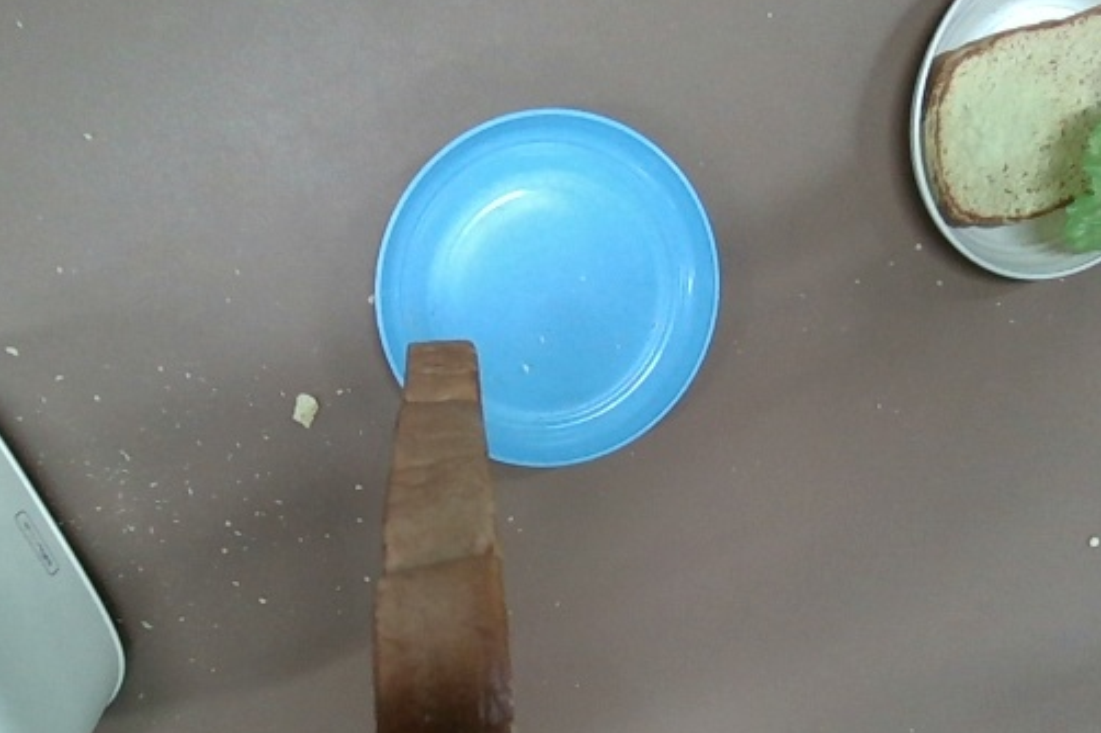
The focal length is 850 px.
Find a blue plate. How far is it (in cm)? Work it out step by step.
Position in the image: (551, 242)
Edges: (418, 174), (683, 390)
Size in the image = √((683 - 418)² + (390 - 174)²) = 342 px
Actual size ≈ 19.8 cm
Depth = focal length × actual size / size in the image = 850 × 19.8 / 342 = 49.2 cm
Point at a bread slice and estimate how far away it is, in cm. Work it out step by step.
Position in the image: (1018, 99)
Edges: (1016, 30), (1066, 203)
Size in the image = √((1066 - 1016)² + (203 - 30)²) = 180 px
Actual size ≈ 10.8 cm
Depth = focal length × actual size / size in the image = 850 × 10.8 / 180 = 51.0 cm
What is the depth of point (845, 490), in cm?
57.8
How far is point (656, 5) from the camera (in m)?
0.467
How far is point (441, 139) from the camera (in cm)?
46.7
